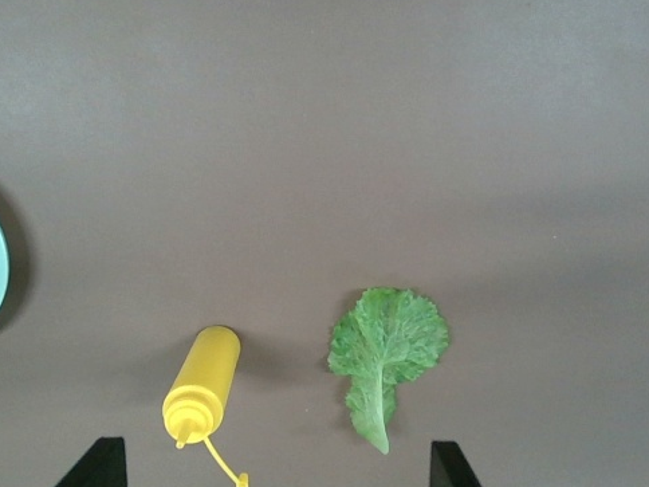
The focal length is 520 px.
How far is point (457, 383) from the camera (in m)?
0.560
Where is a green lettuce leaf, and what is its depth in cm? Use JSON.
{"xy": [392, 336], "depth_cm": 52.3}
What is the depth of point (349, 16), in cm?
46.2
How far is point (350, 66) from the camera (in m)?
0.472
